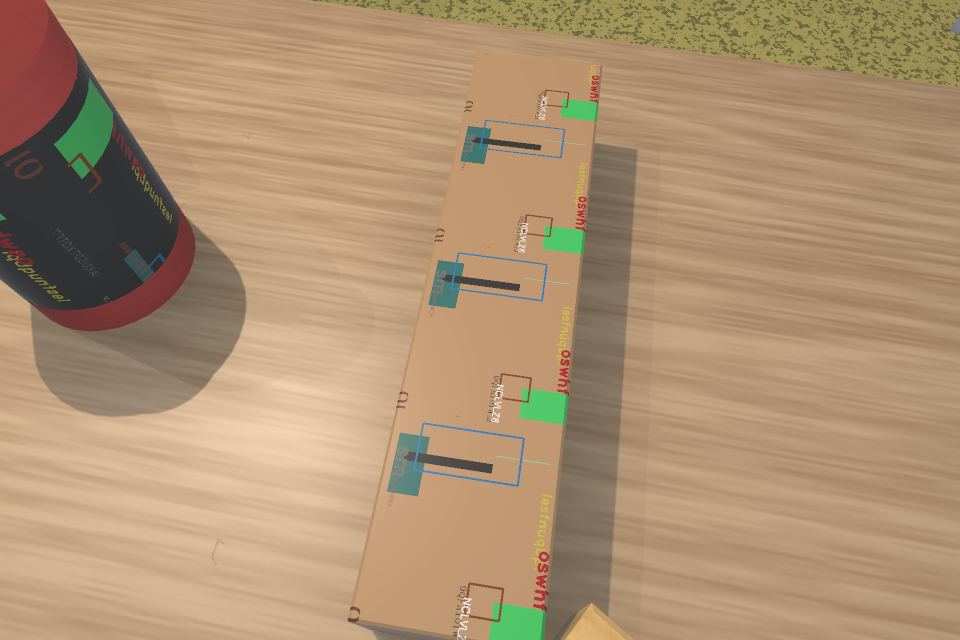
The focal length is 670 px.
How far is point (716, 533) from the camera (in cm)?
19.7
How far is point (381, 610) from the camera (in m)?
0.152
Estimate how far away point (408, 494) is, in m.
0.164
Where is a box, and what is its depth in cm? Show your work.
Pixel: (488, 369)
Opposite edges: (411, 341), (572, 358)
Size in pixels = √((572 − 411)² + (358 − 341)²) = 162 px
Actual size ≈ 4.4 cm
Distance = focal length × actual size ÷ size in pixels = 670 × 4.4 ÷ 162 = 18.2 cm
